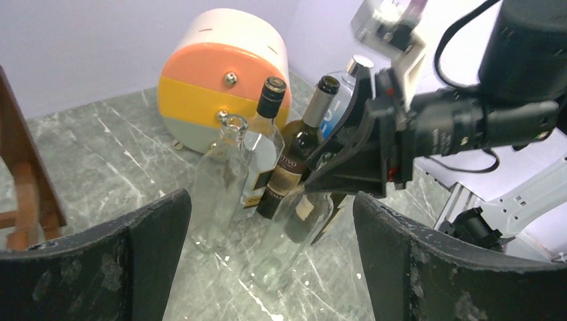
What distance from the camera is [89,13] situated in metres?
0.51

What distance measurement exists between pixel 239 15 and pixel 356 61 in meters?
0.26

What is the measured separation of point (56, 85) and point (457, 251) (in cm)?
69.1

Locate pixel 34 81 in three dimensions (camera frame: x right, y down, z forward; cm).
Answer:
(-44.7, -14.5, 51.3)

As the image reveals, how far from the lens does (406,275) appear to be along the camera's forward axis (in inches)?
3.28

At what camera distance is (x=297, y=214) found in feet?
1.11

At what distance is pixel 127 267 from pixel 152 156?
0.53m

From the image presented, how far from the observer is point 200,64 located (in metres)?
0.45

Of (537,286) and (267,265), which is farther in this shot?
(267,265)

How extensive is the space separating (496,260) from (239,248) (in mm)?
467

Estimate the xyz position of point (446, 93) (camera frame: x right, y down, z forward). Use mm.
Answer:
(136, -57, 239)

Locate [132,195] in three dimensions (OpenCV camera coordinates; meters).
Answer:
(-0.263, 0.058, 0.501)

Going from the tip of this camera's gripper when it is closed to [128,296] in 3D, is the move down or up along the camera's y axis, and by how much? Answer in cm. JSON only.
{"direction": "down", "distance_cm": 2.4}

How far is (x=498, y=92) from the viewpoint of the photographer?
21.2 cm

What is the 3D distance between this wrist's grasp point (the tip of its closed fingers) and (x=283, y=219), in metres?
0.21

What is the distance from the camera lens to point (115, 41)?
57.6cm

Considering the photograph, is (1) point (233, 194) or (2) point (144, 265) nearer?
(2) point (144, 265)

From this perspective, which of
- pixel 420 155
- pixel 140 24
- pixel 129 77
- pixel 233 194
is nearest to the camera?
pixel 420 155

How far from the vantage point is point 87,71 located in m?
0.57

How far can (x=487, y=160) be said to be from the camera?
2.474ft

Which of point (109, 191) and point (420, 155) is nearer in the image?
point (420, 155)

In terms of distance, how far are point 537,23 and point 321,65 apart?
816mm

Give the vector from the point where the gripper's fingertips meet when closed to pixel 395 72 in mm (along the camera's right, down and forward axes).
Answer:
(92, -86, 70)

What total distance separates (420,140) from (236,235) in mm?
368

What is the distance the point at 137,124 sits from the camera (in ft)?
2.01

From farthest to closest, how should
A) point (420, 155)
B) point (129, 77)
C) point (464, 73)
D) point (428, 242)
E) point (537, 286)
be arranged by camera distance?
point (464, 73)
point (129, 77)
point (420, 155)
point (428, 242)
point (537, 286)

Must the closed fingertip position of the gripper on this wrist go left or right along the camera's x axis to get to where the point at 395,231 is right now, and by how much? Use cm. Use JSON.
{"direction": "right", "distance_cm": 4.2}
